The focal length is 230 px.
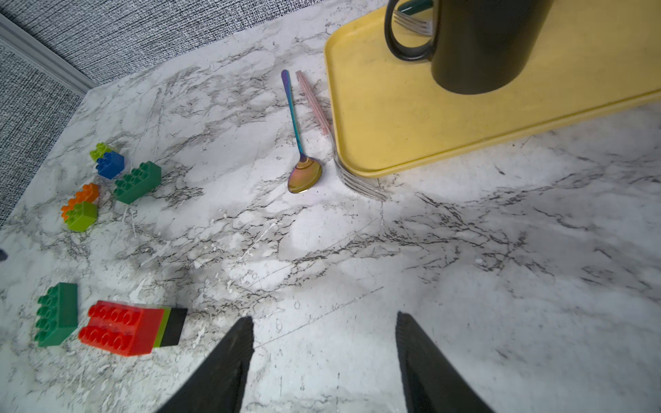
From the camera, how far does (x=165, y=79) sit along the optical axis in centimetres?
49.0

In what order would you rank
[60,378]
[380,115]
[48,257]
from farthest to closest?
[48,257]
[60,378]
[380,115]

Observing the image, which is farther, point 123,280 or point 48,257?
point 48,257

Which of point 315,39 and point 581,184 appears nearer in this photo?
point 581,184

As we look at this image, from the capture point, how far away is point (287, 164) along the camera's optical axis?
272 mm

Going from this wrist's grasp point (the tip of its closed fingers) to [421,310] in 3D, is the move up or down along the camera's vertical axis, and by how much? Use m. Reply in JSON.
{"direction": "down", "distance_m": 0.025}

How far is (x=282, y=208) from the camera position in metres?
0.25

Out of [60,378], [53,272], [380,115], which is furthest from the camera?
[53,272]

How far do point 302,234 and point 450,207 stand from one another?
5.29 inches

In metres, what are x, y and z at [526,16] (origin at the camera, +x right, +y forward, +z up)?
(0.147, 0.165, 0.123)

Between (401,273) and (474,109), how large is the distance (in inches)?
6.13

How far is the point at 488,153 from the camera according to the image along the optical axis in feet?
0.64

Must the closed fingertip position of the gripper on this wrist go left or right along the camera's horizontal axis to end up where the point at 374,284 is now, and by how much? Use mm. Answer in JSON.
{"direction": "right", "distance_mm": 42}

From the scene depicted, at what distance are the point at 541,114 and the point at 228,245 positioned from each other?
0.31 metres

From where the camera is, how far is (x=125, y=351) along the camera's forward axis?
17.7cm

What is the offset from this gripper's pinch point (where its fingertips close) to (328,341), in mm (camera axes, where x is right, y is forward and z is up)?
(4, 88, -54)

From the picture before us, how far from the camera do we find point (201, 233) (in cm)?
27.8

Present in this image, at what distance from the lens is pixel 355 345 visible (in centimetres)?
17.6

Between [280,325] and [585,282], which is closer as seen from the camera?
[585,282]

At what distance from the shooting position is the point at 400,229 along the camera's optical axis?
0.648ft

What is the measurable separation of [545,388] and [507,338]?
1.02 inches

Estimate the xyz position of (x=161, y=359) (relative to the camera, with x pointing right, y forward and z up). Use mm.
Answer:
(-161, 231, -148)

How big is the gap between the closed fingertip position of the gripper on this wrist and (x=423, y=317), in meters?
0.11

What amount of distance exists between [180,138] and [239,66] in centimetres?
15.2

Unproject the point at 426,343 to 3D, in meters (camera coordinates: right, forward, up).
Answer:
(0.034, 0.076, -0.044)

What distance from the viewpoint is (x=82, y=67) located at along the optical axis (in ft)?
2.09

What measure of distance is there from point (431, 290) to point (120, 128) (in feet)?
2.02
